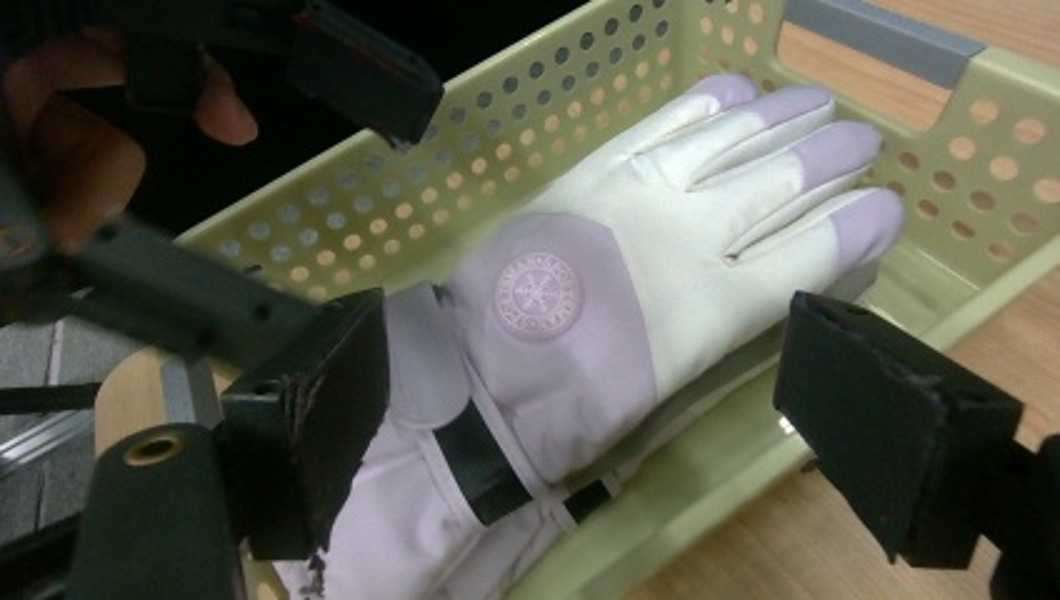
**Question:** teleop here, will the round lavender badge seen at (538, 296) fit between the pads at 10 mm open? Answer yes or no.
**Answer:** No

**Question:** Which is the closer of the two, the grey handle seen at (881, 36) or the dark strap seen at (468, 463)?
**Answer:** The dark strap

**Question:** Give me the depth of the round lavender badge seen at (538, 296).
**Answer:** 179 mm

